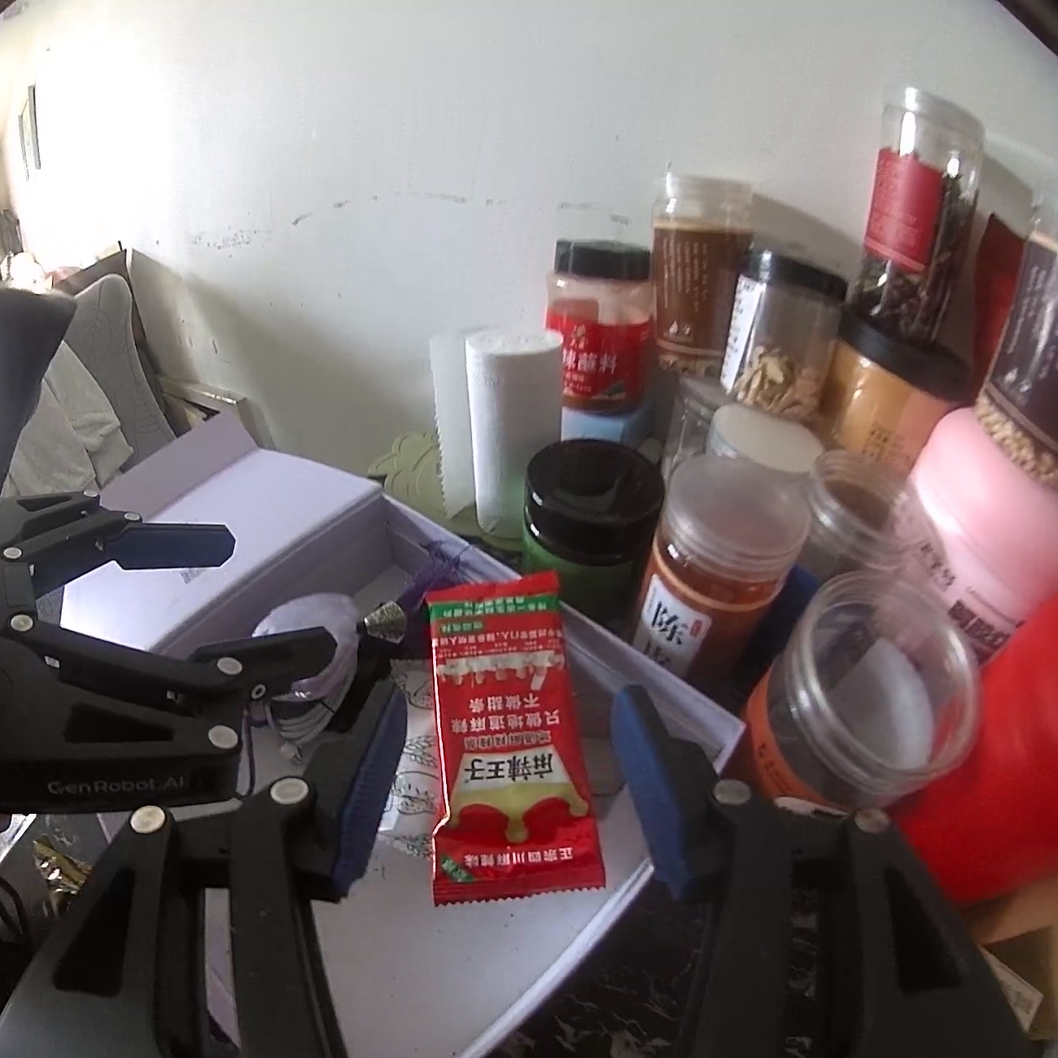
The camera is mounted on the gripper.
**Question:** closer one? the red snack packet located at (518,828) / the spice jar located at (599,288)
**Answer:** the red snack packet

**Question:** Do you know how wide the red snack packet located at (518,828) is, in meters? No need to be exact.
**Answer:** about 0.05 meters

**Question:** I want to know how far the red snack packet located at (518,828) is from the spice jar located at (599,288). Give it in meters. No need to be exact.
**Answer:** about 0.28 meters

